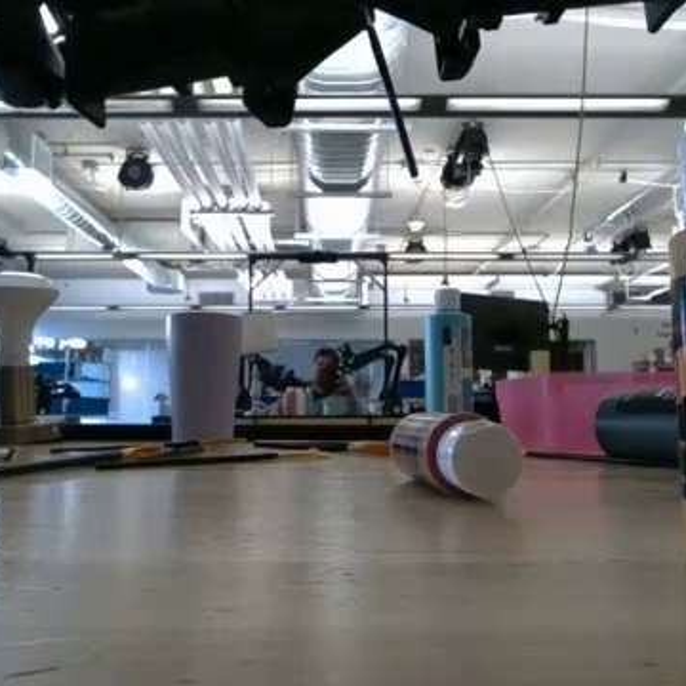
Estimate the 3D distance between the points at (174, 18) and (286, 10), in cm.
7.6
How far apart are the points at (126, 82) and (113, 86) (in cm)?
1.1
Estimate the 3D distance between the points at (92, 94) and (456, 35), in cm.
27.4
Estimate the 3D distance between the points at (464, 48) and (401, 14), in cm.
7.8
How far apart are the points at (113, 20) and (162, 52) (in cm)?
4.2
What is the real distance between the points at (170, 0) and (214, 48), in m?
0.045
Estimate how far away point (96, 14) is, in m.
0.419
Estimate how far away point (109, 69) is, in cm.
42.5
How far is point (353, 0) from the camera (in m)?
0.397
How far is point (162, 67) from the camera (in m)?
0.419
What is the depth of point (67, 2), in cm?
44.1
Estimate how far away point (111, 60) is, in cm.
42.1
